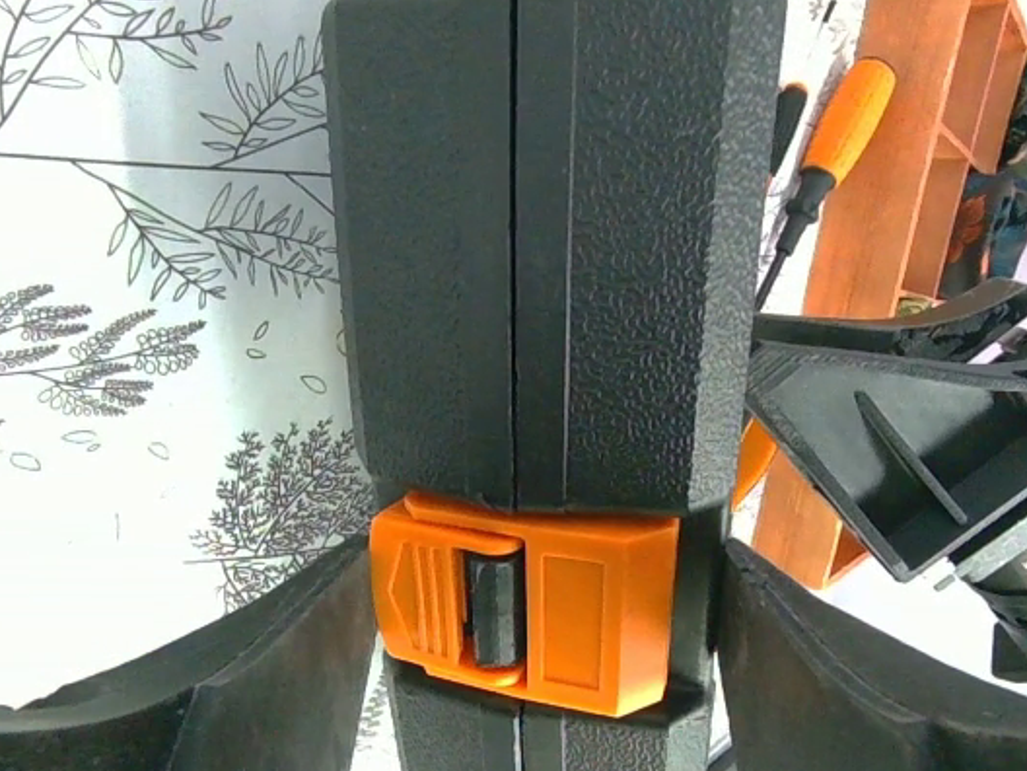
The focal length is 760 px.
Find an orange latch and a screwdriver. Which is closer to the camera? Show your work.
Orange latch: at (600, 575), depth ≈ 11.8 cm
Screwdriver: at (850, 119), depth ≈ 36.4 cm
Depths: 11.8 < 36.4
Closer: orange latch
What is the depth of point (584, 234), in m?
0.105
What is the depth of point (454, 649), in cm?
13.0
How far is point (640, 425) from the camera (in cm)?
11.3
